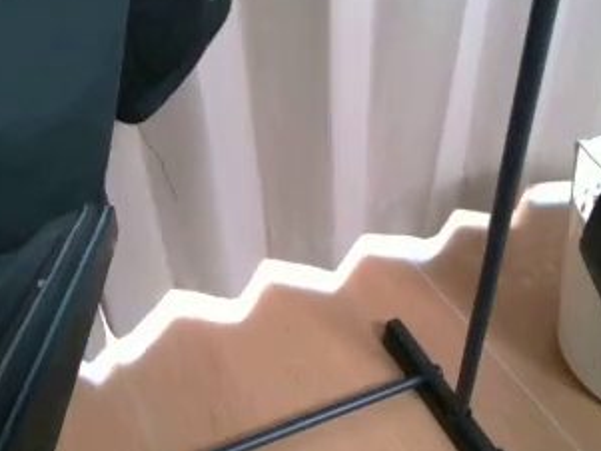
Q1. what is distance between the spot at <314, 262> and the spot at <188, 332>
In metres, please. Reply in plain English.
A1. Somewhere around 0.259 m.

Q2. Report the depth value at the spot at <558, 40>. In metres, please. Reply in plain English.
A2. I'd say 1.135 m.

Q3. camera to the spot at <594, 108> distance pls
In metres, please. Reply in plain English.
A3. Maybe 1.281 m.

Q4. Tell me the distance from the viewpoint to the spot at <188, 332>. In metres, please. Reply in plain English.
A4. Close to 1.137 m.

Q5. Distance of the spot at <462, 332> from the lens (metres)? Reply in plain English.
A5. The camera is 1.121 m from the spot at <462, 332>.

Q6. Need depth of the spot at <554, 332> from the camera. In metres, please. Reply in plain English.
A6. Close to 1.114 m.

